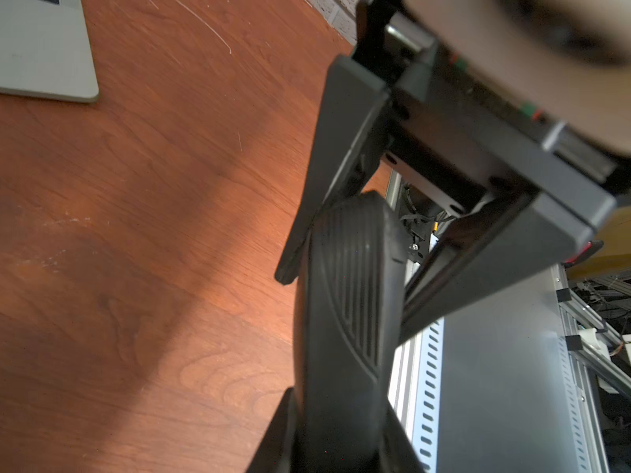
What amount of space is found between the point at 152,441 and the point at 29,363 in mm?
86

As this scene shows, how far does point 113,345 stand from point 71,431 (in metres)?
0.047

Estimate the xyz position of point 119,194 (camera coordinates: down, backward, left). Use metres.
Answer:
(-0.032, -0.230, 0.158)

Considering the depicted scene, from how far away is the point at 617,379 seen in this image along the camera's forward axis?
53.2 cm

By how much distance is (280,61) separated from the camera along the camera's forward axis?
388mm

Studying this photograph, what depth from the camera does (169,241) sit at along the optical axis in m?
0.235

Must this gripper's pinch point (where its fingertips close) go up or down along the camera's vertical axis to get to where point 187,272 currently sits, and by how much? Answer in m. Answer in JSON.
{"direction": "up", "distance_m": 0.023}

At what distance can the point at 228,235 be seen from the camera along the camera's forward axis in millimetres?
260

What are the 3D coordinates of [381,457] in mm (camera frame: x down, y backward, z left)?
(49, -61, -16)

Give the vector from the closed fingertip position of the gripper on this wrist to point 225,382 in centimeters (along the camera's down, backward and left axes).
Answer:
(5.7, -12.2, 7.8)

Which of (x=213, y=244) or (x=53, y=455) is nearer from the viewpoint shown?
(x=53, y=455)

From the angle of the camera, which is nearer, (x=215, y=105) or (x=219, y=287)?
(x=219, y=287)

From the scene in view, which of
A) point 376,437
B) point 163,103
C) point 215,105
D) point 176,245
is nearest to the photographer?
point 376,437

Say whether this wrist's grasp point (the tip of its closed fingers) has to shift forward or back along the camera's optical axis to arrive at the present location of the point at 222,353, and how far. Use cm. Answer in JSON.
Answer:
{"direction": "forward", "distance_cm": 12.8}

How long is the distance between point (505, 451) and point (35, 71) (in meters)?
0.627

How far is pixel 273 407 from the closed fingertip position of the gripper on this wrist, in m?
0.161

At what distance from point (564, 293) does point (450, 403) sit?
0.479 metres

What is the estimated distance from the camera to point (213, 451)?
0.197m

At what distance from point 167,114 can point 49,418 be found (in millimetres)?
241

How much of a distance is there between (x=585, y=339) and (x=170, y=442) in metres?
0.803

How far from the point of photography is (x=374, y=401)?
2.77 inches

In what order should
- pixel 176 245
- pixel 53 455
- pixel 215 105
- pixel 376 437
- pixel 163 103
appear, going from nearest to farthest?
pixel 376 437
pixel 53 455
pixel 176 245
pixel 163 103
pixel 215 105

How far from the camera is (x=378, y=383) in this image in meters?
0.070

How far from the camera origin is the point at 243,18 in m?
0.381

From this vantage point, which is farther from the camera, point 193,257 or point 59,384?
point 193,257

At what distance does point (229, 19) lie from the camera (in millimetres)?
366

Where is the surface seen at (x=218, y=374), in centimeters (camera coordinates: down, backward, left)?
(10.3, -21.6, 7.6)
